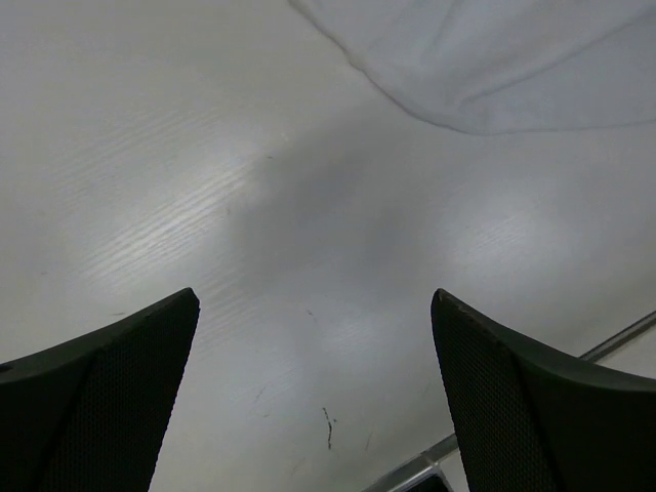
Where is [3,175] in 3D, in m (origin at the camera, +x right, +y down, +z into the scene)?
(-0.223, -0.051, 0.274)

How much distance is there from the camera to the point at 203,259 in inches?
11.94

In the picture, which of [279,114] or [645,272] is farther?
[645,272]

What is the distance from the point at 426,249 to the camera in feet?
1.07

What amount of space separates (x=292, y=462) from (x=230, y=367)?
104mm

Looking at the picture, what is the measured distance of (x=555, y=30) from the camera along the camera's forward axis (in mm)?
310

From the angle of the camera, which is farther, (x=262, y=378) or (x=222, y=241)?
(x=262, y=378)

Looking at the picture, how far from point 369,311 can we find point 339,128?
0.477 feet

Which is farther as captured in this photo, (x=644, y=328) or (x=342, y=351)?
(x=644, y=328)

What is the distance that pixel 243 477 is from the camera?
0.34 m

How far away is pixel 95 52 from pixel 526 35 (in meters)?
0.31

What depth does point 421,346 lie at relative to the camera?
1.123 feet

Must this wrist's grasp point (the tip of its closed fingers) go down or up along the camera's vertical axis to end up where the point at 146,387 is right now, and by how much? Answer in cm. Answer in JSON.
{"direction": "down", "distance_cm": 2.0}

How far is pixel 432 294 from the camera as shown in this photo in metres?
0.33

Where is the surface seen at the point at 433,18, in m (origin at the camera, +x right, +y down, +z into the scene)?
(0.078, -0.171, 0.295)

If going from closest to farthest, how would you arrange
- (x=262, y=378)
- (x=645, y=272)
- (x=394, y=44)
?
(x=394, y=44) < (x=262, y=378) < (x=645, y=272)

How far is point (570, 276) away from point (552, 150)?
11.1 centimetres

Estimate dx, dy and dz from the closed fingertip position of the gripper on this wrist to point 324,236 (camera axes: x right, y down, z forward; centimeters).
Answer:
(0.3, -2.7, 16.4)

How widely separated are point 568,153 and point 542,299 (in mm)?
126

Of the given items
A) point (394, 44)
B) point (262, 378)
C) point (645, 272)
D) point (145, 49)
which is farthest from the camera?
point (645, 272)

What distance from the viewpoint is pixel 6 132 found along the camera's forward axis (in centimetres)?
27.0

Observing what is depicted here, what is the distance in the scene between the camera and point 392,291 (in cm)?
32.9

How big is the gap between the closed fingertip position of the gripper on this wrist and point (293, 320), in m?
0.18

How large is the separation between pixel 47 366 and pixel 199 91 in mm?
247

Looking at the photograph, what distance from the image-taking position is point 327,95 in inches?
11.61

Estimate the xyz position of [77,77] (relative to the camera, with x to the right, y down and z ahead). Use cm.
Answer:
(-17.0, -11.7, 27.0)

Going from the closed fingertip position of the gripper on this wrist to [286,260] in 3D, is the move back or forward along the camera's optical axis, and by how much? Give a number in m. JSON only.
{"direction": "forward", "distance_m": 0.163}
